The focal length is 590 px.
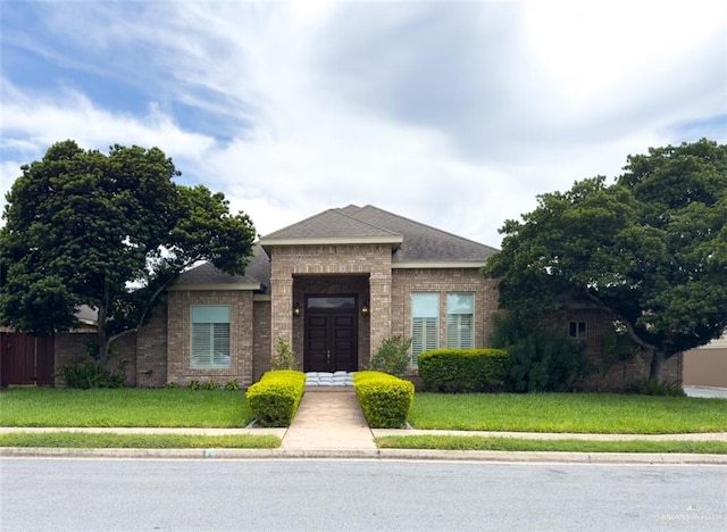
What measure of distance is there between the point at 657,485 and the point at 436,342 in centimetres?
1071

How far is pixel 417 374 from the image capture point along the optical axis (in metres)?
18.2

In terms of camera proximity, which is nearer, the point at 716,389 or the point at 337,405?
the point at 337,405

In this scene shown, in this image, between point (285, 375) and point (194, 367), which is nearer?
point (285, 375)

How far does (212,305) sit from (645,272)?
1238 cm

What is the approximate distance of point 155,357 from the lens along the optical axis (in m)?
18.7

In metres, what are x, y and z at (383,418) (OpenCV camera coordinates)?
(0.38, 2.88, 11.22)

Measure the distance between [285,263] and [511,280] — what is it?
6567 mm

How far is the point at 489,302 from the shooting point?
18281 millimetres

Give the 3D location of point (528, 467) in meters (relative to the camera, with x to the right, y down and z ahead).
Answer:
(2.41, 2.94, 8.67)

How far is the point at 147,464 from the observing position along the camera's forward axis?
8.70 metres

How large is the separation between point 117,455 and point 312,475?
130 inches

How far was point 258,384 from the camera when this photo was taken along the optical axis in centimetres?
1202

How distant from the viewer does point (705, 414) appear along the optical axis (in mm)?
12875

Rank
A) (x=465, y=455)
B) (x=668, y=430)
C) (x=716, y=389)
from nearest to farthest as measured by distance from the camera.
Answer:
1. (x=465, y=455)
2. (x=668, y=430)
3. (x=716, y=389)

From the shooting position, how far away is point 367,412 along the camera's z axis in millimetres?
11469

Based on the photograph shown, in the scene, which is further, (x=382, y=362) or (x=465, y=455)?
(x=382, y=362)

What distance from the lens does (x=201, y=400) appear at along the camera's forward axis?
14.6m

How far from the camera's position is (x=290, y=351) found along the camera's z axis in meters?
17.1

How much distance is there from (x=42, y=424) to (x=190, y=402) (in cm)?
358

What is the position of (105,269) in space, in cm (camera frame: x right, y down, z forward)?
(-678, 10, 1559)

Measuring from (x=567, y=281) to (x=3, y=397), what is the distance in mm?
14839

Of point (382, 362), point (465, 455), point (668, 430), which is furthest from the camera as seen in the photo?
point (382, 362)
